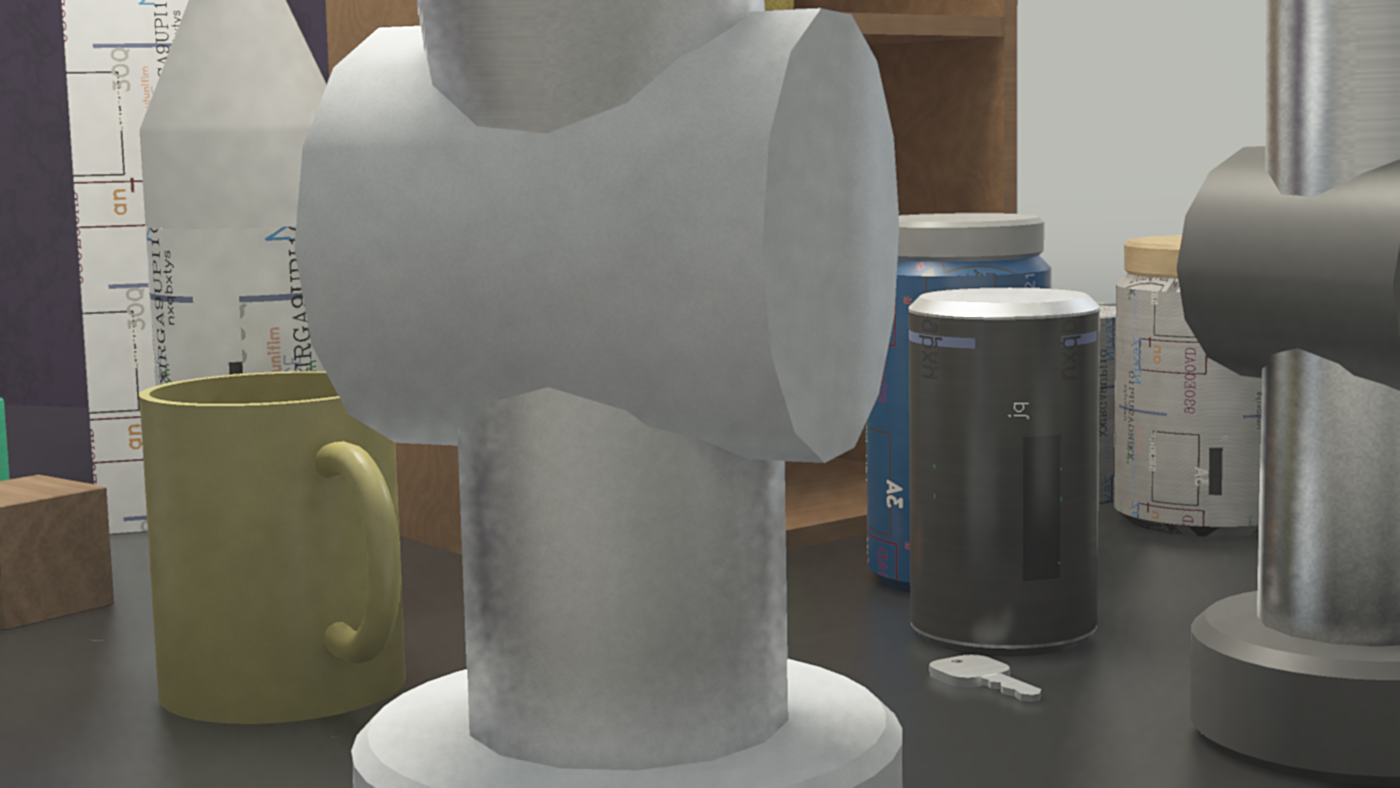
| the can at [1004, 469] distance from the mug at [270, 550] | 24cm. |
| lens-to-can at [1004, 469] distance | 64cm. |
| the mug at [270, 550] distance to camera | 59cm. |
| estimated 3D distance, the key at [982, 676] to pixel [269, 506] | 23cm. |
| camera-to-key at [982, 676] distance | 62cm. |
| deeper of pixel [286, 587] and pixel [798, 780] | Pixel [286, 587]. |
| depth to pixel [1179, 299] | 82cm. |
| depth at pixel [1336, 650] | 53cm. |
